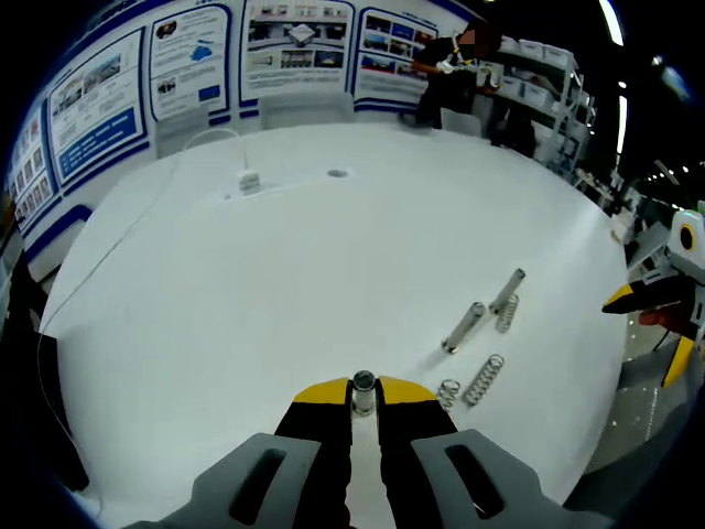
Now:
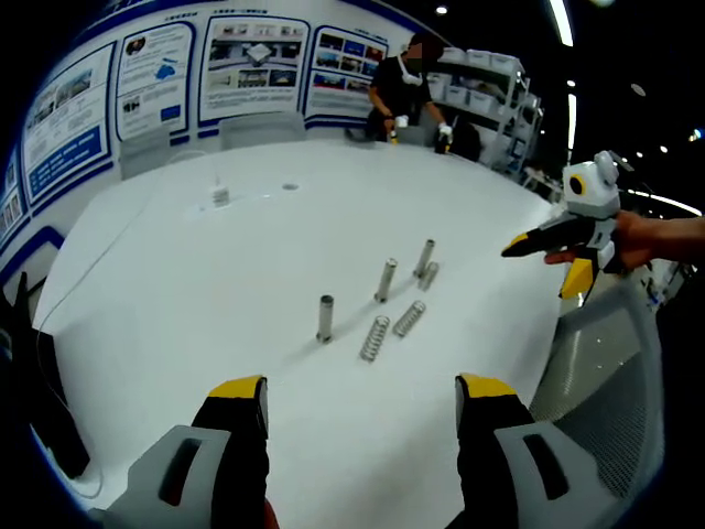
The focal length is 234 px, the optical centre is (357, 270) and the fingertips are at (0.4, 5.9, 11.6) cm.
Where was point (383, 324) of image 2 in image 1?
[452, 390]
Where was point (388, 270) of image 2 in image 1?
[471, 319]
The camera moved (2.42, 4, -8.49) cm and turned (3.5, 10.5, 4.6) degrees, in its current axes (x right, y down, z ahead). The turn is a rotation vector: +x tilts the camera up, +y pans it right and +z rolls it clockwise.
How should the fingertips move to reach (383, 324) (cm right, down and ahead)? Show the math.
In image 1: (452, 390)
Lens distortion: too large to triangulate
Depth ~ 24.4 cm
Right of the camera ~ 2.8 cm
Down from the camera ~ 5.8 cm
From the fingertips = (right, down, depth) - fingertips = (2.8, 5.8, 24.4) - (0.4, 5.9, 11.6) = (2.4, -0.1, 12.8) cm
Between the fingers? no
